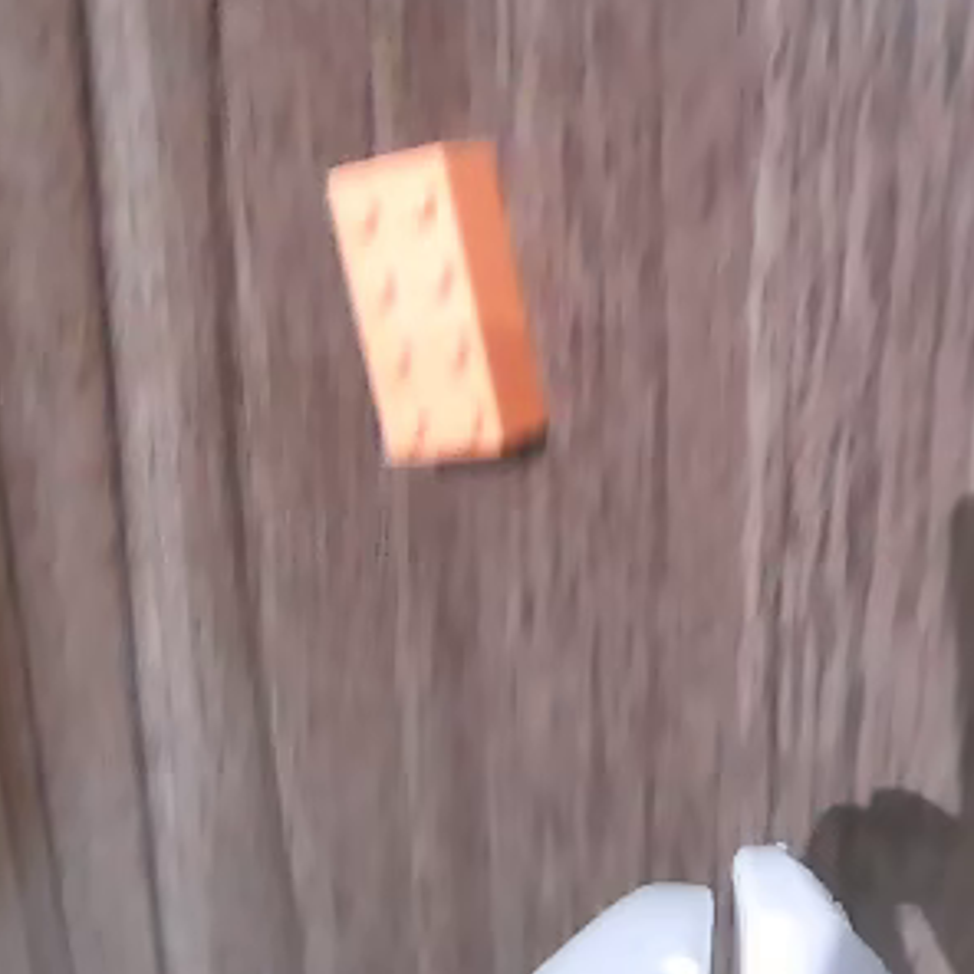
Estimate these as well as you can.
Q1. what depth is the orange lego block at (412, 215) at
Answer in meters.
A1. 0.131 meters.

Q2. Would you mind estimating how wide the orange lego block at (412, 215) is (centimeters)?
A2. 2.0 centimeters.

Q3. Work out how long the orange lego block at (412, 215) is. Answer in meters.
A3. 0.036 meters.

